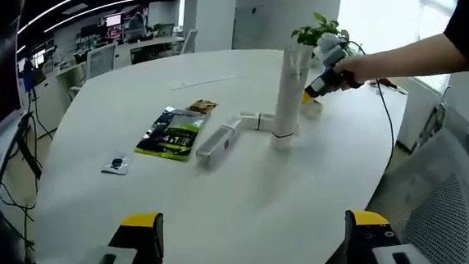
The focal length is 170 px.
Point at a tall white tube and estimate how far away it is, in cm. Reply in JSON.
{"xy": [294, 73], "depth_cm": 23.5}
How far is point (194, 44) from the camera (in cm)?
251.8
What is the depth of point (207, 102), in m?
0.44
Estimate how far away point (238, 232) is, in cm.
18.7
